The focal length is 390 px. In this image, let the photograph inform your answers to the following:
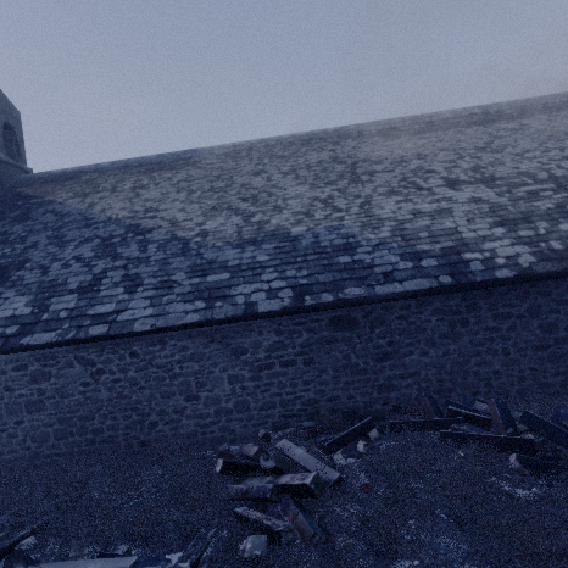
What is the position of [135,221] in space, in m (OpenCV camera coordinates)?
(-4.35, -1.84, 11.36)

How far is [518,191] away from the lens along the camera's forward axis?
10199mm

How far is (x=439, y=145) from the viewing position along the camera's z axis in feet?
42.6

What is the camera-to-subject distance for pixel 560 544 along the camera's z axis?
13.0 ft

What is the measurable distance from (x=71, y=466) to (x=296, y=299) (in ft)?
18.9

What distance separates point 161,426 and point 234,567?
4722 millimetres

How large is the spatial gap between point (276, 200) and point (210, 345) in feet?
16.3

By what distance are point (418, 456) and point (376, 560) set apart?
6.49ft

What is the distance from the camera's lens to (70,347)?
8347 mm

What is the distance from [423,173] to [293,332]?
6.68 meters

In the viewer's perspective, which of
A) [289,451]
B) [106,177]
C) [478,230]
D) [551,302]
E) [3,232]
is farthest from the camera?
[106,177]

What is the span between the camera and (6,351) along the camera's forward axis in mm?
8173

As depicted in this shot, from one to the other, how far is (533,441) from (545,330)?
10.9ft

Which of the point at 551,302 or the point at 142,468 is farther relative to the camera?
the point at 551,302

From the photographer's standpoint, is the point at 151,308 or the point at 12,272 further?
the point at 12,272

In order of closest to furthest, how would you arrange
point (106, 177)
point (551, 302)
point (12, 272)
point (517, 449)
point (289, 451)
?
point (517, 449) → point (289, 451) → point (551, 302) → point (12, 272) → point (106, 177)

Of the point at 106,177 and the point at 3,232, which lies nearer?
the point at 3,232

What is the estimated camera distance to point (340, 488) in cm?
542

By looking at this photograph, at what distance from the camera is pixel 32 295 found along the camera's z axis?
9364mm

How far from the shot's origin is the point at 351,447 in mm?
7276

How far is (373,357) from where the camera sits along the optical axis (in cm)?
816

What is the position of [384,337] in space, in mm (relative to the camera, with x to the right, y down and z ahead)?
(2087, 1107, 8160)

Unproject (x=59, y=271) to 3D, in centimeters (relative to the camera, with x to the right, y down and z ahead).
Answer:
(-582, -33, 998)
